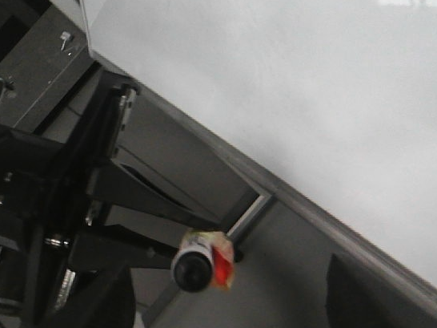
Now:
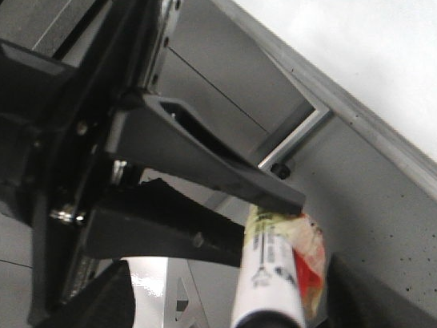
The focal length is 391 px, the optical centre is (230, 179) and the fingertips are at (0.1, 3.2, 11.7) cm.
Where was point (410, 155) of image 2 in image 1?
[315, 212]
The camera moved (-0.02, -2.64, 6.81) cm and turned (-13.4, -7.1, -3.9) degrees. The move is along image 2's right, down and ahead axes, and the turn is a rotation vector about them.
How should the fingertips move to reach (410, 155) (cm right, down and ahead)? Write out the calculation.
In image 1: (315, 212)
Lens distortion: small
Corrected for the turn = (315, 212) rotated by (13.4, 7.1, 3.9) degrees = (369, 127)
Shift in x = 369 - 410 = -41 px
Pixels from centre = 369 - 230 = 139 px
Depth = (focal length * move right - pixels from centre * move ahead) / shift = (391 * (-0.02) - 139 * 6.81) / (-41) = (-7.82 - 946.59) / (-41) = -954.41 / (-41) = 23.3 cm
Right of the camera = (x - centre x) * depth / focal length = (410 - 230) * 23.3 / 391 = 10.7 cm
Down from the camera = (y - centre y) * depth / focal length = (155 - 179) * 23.3 / 391 = -1.4 cm
From the fingertips = (right, down, depth) - fingertips = (10.7, -1.4, 23.3) - (0.1, 3.2, 11.7) = (10.6, -4.6, 11.6) cm
Is that point where the fingertips would close? no
